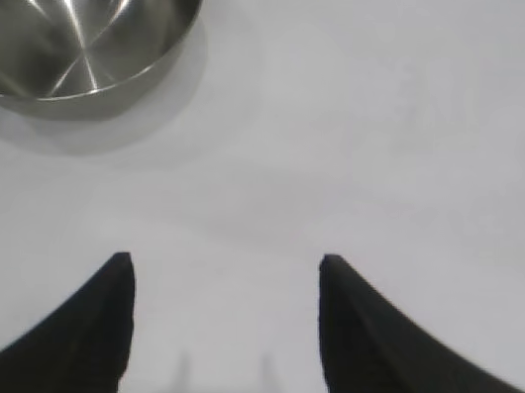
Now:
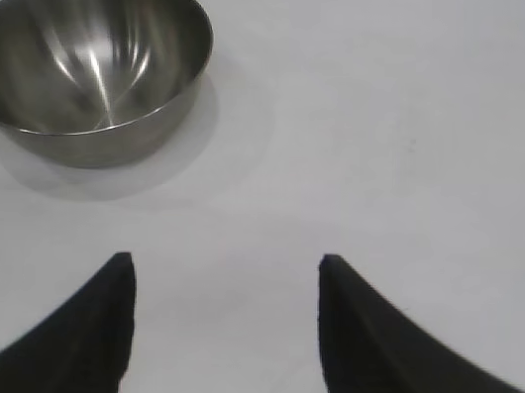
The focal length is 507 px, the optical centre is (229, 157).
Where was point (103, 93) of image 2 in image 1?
[77, 28]
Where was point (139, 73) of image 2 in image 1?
[120, 7]
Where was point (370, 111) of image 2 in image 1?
[370, 64]
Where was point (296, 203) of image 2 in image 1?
[284, 169]
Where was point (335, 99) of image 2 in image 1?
[333, 48]
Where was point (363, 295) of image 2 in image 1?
on the gripper
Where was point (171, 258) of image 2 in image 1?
[153, 226]
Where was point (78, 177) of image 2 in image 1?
[54, 130]
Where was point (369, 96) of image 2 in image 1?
[371, 46]
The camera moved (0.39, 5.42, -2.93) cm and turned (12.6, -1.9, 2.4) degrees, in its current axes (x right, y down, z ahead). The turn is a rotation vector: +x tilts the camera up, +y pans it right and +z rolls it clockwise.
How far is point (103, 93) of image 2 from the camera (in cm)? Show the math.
In image 1: (77, 28)
Lens distortion: small
Without the rotation = (77, 28) rotated by (-12.6, 1.9, -2.4) degrees = (97, 149)
Shift in y = 149 - 93 = 56 px
Pixels from centre = 149 - 157 = -8 px
Depth = (focal length × move down - pixels from centre × move ahead) / shift = (507 × 5.42 - (-8) × (-2.93)) / 56 = (2747.94 - 23.44) / 56 = 2724.5 / 56 = 48.7 cm
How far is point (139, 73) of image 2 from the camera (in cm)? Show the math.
In image 1: (120, 7)
Lens distortion: small
Without the rotation = (120, 7) rotated by (-12.6, 1.9, -2.4) degrees = (138, 127)
Shift in y = 127 - 73 = 54 px
Pixels from centre = 127 - 157 = -30 px
Depth = (focal length × move down - pixels from centre × move ahead) / shift = (507 × 5.42 - (-30) × (-2.93)) / 54 = (2747.94 - 87.9) / 54 = 2660.04 / 54 = 49.3 cm
